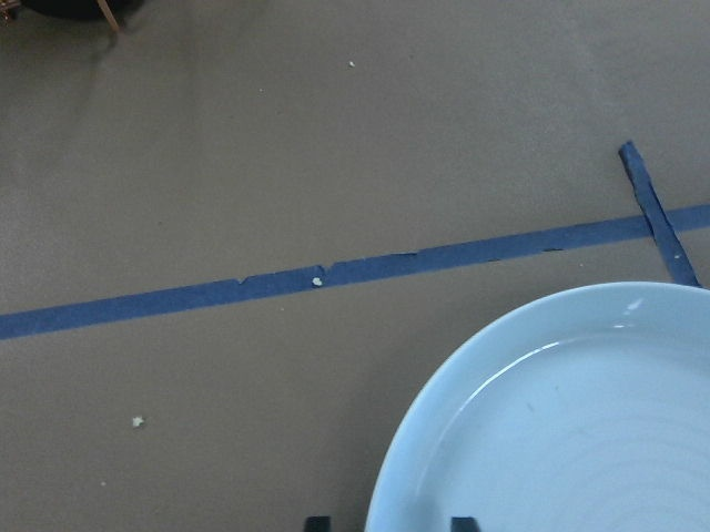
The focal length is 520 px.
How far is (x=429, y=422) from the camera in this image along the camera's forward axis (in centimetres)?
16.4

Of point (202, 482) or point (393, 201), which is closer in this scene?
point (202, 482)

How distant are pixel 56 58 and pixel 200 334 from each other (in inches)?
6.32

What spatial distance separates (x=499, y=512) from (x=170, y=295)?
13.7cm

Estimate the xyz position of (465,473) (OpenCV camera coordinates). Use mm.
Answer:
(35, 66, 166)

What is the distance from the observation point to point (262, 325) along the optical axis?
0.189 m

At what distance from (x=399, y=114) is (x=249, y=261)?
9.4 centimetres

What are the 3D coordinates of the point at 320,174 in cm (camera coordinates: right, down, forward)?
(-1.5, -4.0, 21.7)

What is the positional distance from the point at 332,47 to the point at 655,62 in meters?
0.153

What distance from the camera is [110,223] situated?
20.7 centimetres

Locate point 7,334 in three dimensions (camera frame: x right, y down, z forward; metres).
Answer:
(-0.128, 0.024, 0.188)

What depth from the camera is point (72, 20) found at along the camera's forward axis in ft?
0.831

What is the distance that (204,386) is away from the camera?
18.0cm

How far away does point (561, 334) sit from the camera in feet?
0.587

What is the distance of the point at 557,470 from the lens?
167 millimetres

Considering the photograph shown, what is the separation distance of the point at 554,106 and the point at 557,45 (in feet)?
0.125

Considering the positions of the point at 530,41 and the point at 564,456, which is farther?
the point at 530,41

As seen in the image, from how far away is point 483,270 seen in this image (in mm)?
198

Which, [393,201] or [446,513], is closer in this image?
[446,513]

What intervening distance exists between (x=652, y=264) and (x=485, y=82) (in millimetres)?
107

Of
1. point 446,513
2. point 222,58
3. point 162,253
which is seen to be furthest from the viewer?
point 222,58

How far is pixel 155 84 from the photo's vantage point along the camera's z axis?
0.237 m

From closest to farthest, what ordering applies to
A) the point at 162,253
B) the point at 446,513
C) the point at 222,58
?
1. the point at 446,513
2. the point at 162,253
3. the point at 222,58
